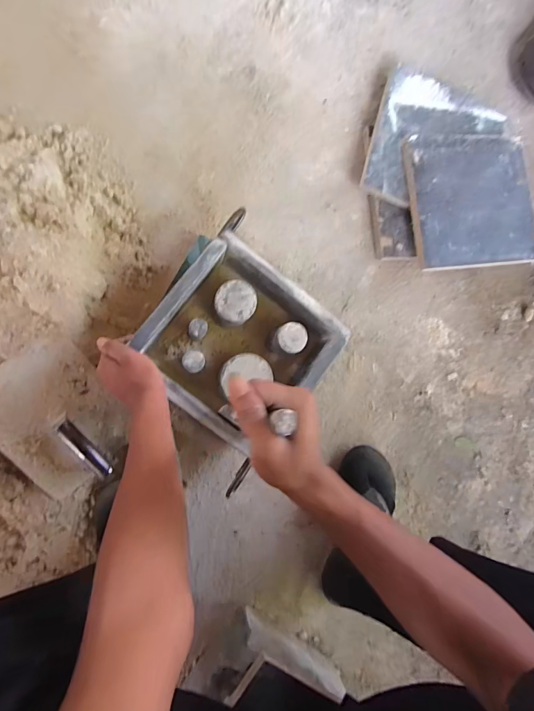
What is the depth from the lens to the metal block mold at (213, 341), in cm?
58.6
